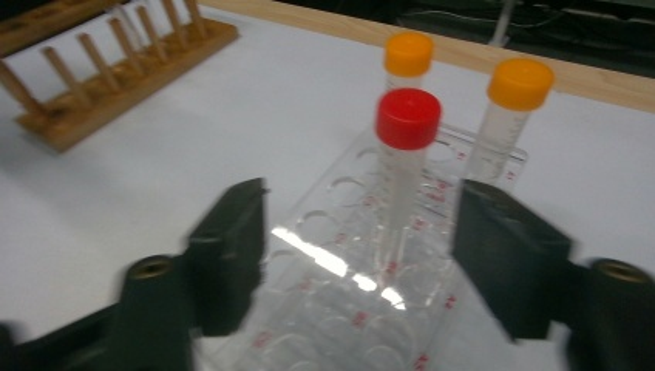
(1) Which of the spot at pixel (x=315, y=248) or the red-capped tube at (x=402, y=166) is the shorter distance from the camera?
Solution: The red-capped tube at (x=402, y=166)
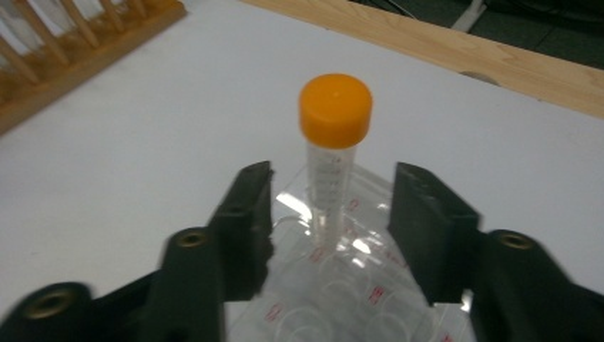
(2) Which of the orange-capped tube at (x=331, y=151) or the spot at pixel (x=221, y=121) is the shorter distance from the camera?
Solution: The orange-capped tube at (x=331, y=151)
